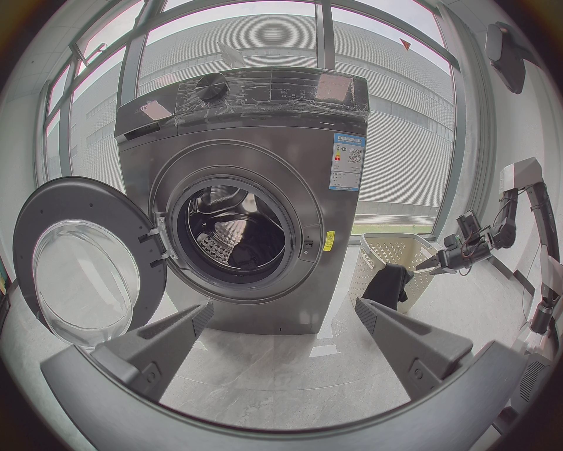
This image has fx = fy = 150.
### The basket at pixel (398, 246) vs the garment at pixel (386, 285), which is nearer the lens?
the garment

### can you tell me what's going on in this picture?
a fisheye view shows an open dark grey front-loading washing machine in front of big windows, with gripper fingers in the foreground and a robot arm on the right reaching to a dark cloth at a light-coloured basket.

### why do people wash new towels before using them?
washing them first removes leftover coatings and loose lint, so they soak up water better.

### Estimate the distance between the camera and the surface at (332, 165).
approx. 27.6 cm

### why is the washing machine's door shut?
it isn't shut, the door is swung wide open to the left.

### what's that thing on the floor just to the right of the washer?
it's a pale plastic laundry basket with holes in its sides.

